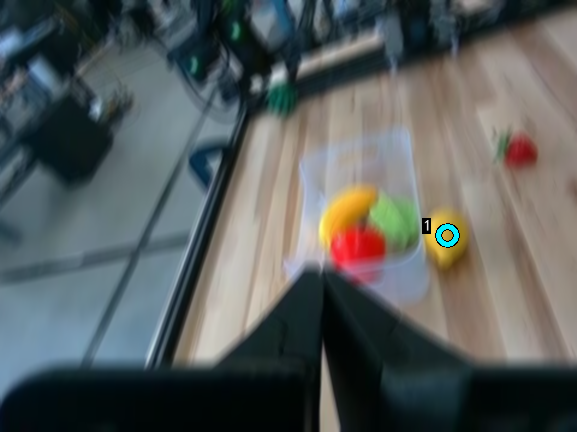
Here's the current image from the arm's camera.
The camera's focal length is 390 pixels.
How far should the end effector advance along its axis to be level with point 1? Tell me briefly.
268 millimeters forward.

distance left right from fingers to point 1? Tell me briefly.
That's 147 millimeters right.

